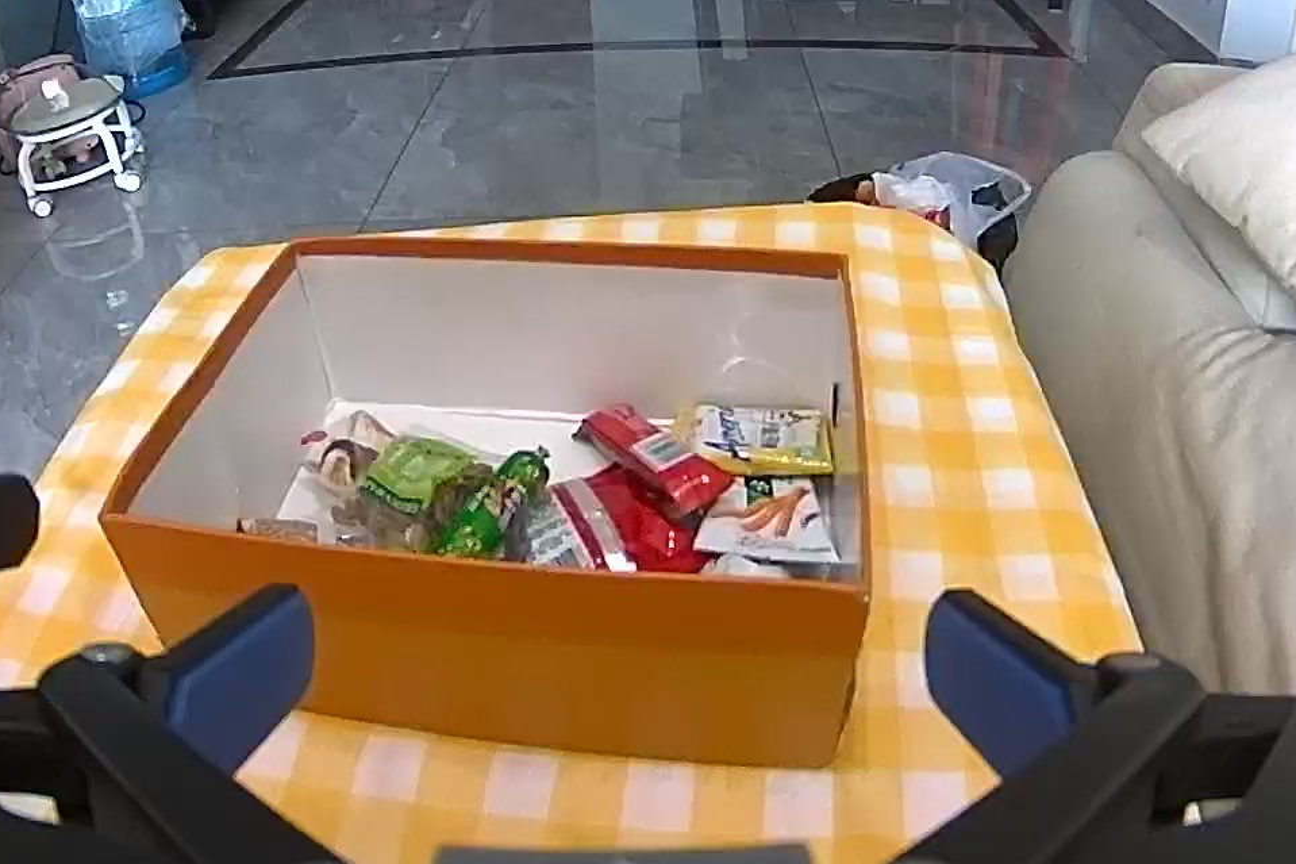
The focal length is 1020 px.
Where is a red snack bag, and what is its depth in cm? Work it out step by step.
Position in the image: (580, 523)
Edge pixels: (523, 512), (685, 524)
Apparent size = √((685 - 523)² + (524 - 512)²) = 162 px
True size ≈ 7.7 cm
Depth = focal length × true size / apparent size = 1020 × 7.7 / 162 = 48.5 cm
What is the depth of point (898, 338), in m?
0.62
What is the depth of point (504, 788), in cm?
38.7
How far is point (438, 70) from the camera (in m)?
2.21
